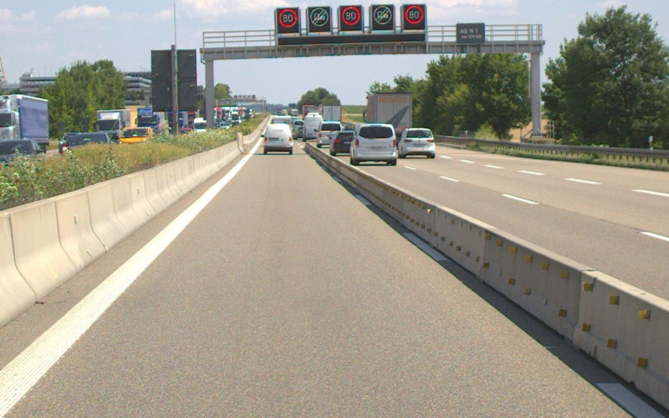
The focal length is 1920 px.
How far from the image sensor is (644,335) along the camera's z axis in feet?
38.2

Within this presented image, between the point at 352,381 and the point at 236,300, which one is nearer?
the point at 352,381

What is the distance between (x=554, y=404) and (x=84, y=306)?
6.82 meters

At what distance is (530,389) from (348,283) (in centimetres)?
767

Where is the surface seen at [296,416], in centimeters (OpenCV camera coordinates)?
(-21, 112, 1044)

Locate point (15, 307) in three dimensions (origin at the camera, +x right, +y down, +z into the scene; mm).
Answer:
(-2501, 769, 15047)

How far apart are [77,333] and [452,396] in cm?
421

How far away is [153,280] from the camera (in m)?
19.7

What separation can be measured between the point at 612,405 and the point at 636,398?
0.32 m

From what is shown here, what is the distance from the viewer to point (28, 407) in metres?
10.6

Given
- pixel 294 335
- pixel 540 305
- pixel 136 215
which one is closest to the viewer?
pixel 294 335

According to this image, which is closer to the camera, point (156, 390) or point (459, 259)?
point (156, 390)

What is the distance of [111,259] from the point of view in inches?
878

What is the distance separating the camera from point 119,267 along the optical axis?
21.6 meters

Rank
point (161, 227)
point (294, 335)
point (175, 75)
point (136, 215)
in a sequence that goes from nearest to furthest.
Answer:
point (294, 335) → point (136, 215) → point (161, 227) → point (175, 75)

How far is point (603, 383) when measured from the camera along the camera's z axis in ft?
39.1

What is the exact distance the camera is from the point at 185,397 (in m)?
11.1

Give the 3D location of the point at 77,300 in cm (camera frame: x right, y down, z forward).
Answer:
(-233, 82, 1737)

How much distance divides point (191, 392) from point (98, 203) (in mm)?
11993

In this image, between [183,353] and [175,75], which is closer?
[183,353]

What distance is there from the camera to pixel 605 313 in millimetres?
13106

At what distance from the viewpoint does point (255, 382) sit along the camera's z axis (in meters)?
11.8

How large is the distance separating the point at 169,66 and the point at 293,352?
6394 cm
